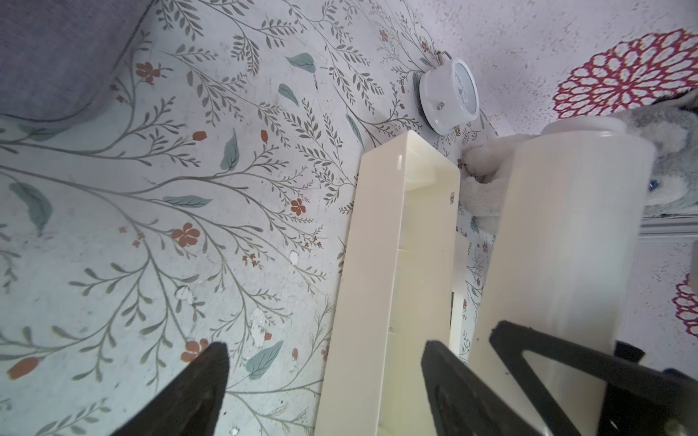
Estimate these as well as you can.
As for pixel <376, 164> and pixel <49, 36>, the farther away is pixel <376, 164>.
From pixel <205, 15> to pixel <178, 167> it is 116 mm.
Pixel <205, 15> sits 187 mm from the camera.
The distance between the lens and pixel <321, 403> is 213 mm.
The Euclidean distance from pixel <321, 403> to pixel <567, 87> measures 612 mm.
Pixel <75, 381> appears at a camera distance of 132 mm.
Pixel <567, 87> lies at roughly 437 mm from the camera.
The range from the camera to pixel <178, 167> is 167 mm.
